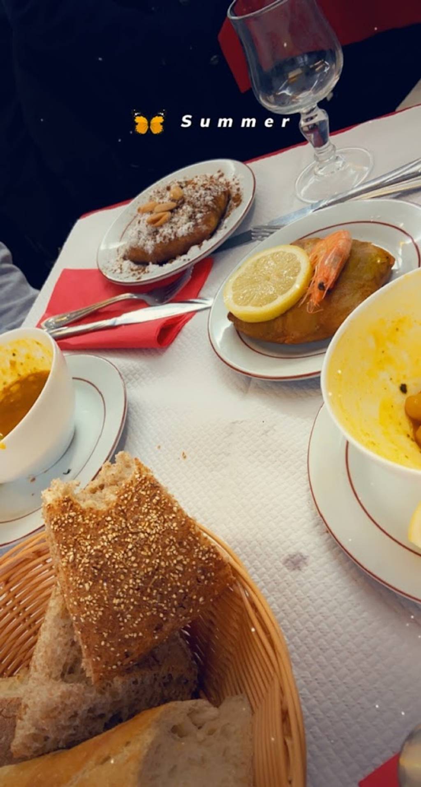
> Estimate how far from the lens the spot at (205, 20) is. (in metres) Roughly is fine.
1.32
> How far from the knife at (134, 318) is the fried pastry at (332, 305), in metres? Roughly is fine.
0.24
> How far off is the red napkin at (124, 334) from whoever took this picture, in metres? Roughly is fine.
0.94
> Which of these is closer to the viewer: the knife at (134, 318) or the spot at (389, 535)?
spot at (389, 535)
